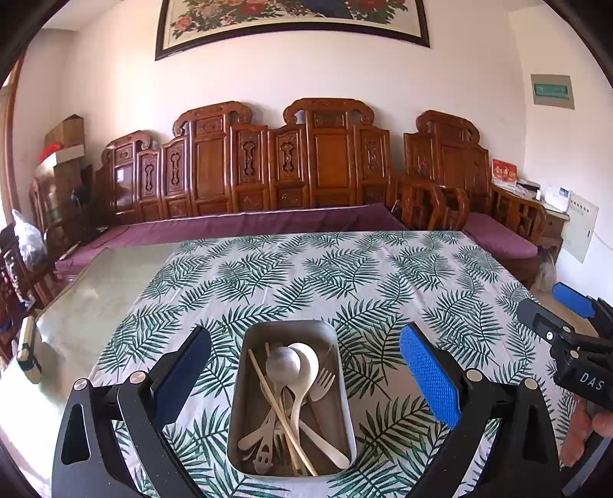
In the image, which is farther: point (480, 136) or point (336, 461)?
point (480, 136)

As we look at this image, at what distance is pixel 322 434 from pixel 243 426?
9.2 cm

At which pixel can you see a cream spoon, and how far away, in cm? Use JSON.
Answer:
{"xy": [306, 367], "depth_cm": 27.6}

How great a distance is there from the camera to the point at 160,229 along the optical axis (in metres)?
1.137

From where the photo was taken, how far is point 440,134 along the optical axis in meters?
1.161

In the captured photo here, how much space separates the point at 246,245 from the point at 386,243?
0.400 m

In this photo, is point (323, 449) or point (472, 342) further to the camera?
point (472, 342)

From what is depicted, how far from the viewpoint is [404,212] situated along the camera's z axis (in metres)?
1.078

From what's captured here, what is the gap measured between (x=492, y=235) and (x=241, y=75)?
65.31 inches

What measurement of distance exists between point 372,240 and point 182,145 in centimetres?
127.4

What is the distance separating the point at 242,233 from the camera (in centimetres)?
100.9

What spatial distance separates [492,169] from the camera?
1.211m

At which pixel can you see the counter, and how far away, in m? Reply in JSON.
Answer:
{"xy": [345, 276], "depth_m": 0.510}

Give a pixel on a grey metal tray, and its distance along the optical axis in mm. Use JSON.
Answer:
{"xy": [290, 398], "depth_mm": 252}

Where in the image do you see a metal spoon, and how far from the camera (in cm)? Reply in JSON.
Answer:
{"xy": [282, 363], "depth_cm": 27.5}

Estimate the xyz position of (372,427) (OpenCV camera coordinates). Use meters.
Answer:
(0.080, 0.201, 0.223)

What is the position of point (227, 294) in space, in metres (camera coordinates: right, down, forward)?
(-0.162, 0.069, 0.462)

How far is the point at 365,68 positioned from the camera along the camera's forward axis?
1040 millimetres

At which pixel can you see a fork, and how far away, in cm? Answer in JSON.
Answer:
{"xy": [324, 383], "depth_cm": 27.4}

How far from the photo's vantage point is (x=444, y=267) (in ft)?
1.723

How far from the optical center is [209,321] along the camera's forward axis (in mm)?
394

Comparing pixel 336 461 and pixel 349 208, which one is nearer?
pixel 336 461
